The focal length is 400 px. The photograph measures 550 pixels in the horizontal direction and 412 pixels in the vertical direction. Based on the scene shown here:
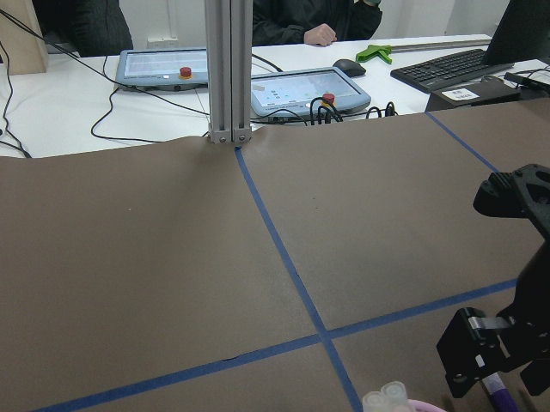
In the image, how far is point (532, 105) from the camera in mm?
843

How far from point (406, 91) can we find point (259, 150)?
0.650 metres

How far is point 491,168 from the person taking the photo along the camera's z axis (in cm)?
65.2

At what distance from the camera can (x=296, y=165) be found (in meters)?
0.629

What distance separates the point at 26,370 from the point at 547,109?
993 millimetres

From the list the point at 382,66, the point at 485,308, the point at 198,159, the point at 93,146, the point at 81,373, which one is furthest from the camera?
the point at 382,66

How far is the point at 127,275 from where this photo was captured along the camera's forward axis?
0.448 metres

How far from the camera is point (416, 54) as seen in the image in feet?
4.407

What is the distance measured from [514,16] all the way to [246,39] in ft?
2.175

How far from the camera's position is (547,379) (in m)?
0.317

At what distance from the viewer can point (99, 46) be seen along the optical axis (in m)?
1.208

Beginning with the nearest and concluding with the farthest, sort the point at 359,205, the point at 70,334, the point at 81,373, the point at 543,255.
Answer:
1. the point at 543,255
2. the point at 81,373
3. the point at 70,334
4. the point at 359,205

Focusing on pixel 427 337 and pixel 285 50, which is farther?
pixel 285 50

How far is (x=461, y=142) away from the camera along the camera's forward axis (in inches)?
27.97

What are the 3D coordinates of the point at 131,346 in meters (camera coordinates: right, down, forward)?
(-0.139, 0.134, 0.384)

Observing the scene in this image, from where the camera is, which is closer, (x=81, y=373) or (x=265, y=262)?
(x=81, y=373)

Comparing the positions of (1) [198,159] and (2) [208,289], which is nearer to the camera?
(2) [208,289]

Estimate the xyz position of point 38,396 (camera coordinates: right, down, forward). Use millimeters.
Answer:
(-206, 165, 344)

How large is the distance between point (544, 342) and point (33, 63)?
123.0cm

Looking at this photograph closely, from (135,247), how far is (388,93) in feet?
2.818

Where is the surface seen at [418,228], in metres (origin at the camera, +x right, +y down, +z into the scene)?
(0.192, 0.028, 0.534)

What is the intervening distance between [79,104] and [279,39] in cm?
71.6

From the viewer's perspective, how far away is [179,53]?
1144 mm
